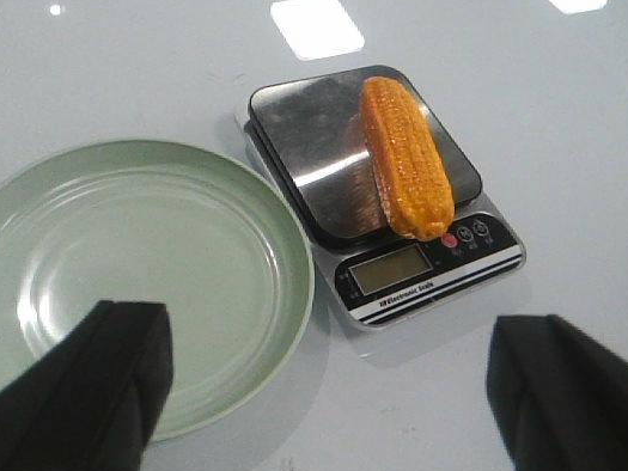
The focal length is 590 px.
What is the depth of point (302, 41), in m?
0.538
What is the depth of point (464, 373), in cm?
37.6
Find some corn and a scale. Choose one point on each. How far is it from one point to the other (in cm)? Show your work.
Corn: pixel (412, 178), depth ≈ 36.3 cm
Scale: pixel (303, 124), depth ≈ 41.9 cm
Difference in the image plane ≈ 8.2 cm
Depth difference = 41.9 - 36.3 = 5.6 cm
Total distance = √(difference in the image plane² + depth difference²) = √(8.2² + 5.6²) = 9.9 cm
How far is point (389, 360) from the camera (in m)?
0.370
